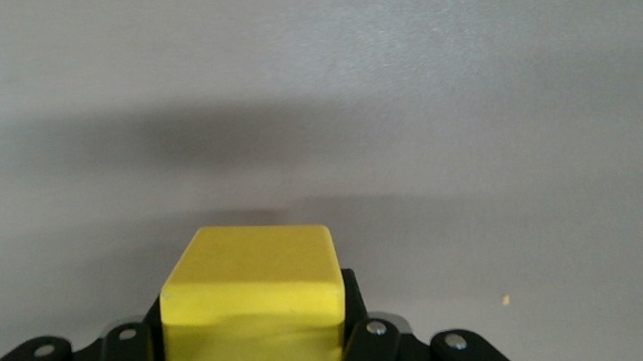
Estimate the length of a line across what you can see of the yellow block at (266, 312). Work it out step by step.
True size ≈ 5.0 cm
Edges: (161, 312), (344, 312)
Apparent size = 344 - 161 = 183 px
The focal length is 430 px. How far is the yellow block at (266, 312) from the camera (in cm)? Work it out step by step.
Depth = focal length × true size / apparent size = 430 × 5.0 / 183 = 11.7 cm
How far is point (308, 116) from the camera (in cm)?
19.7
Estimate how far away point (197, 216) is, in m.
0.20
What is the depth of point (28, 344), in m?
0.11
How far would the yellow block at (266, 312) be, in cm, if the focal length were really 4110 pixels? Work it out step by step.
Depth = focal length × true size / apparent size = 4110 × 5.0 / 183 = 112.3 cm
